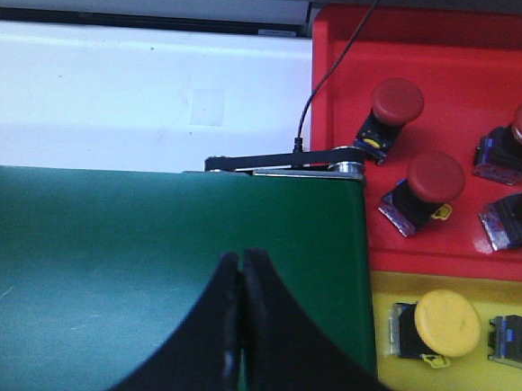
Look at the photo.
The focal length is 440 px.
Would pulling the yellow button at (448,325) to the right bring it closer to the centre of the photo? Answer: no
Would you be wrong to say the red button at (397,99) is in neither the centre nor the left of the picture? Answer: no
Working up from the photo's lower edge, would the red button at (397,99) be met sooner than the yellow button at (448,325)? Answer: no
